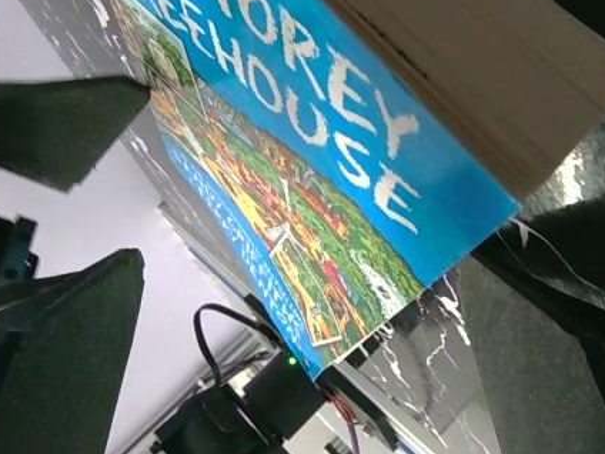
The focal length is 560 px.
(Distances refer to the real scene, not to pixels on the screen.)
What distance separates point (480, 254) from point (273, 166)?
0.058 meters

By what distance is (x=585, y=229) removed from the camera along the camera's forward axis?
108 millimetres

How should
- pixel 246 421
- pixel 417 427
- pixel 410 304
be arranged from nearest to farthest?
pixel 410 304 → pixel 417 427 → pixel 246 421

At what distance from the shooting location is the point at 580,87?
0.077 m

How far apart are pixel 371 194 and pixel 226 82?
5.3cm

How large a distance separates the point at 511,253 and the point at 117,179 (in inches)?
23.92

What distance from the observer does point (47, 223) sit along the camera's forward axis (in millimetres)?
641

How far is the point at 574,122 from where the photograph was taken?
78 mm

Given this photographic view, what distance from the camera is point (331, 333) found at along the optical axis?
20.1 centimetres

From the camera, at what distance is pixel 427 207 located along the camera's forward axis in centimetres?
9.8

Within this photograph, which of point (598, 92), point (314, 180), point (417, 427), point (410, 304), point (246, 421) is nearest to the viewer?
point (598, 92)

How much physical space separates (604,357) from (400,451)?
1.520ft

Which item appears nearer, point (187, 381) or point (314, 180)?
point (314, 180)

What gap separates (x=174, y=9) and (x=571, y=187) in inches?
3.96

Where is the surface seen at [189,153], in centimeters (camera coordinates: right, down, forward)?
(-4.6, -3.0, 22.5)

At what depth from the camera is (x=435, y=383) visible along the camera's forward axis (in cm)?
26.6

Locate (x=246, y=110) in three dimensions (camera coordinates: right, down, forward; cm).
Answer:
(-1.4, -3.0, 14.0)

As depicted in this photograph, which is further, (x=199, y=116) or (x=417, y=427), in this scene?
(x=417, y=427)

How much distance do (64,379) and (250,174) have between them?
0.084 m

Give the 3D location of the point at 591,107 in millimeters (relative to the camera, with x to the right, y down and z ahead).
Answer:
(41, -17, 77)

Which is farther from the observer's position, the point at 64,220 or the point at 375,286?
the point at 64,220

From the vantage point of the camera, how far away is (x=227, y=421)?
47.6 cm

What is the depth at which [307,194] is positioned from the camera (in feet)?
0.460
